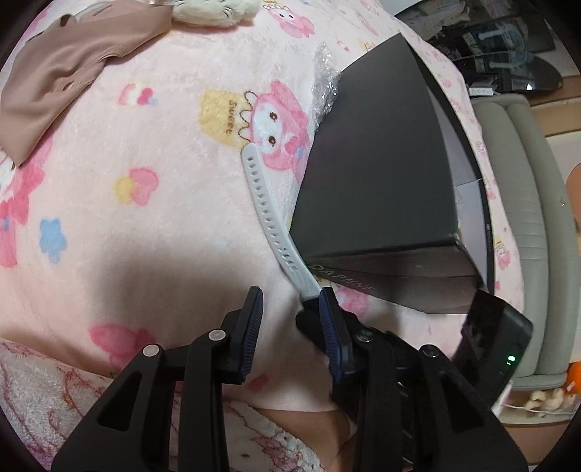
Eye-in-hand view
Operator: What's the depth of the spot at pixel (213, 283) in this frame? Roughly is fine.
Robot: about 6 inches
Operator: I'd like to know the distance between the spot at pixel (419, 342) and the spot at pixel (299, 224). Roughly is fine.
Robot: about 12 inches
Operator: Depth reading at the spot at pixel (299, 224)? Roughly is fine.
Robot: about 7 inches
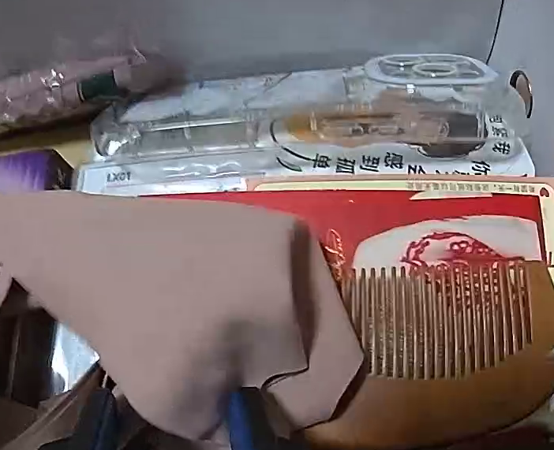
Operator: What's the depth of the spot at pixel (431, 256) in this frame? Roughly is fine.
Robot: about 5 inches
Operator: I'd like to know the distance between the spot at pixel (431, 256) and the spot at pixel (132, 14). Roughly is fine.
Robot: about 5 inches
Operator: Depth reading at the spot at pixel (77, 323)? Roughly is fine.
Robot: about 5 inches
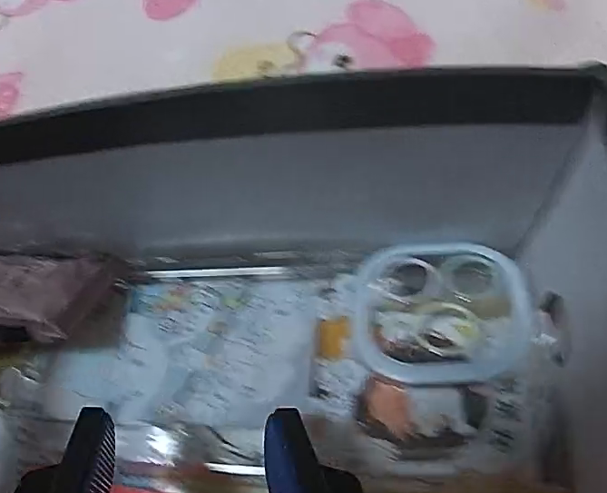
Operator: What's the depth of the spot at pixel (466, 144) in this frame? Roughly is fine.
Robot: about 5 inches
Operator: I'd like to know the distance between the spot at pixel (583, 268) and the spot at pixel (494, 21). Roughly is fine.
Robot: about 5 inches
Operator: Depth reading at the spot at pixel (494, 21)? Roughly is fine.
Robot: about 8 inches
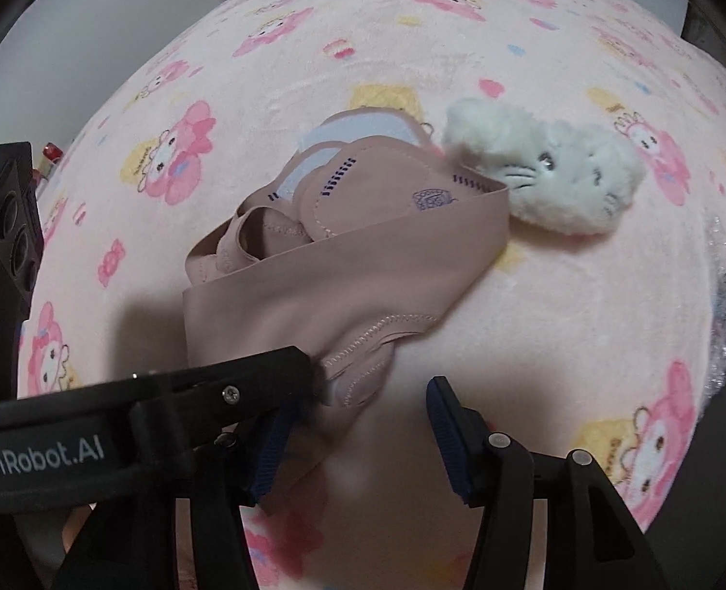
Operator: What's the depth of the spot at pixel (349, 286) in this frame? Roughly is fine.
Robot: about 4 inches
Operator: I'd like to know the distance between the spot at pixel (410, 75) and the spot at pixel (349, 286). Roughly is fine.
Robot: about 6 inches
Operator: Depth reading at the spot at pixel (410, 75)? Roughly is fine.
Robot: about 6 inches
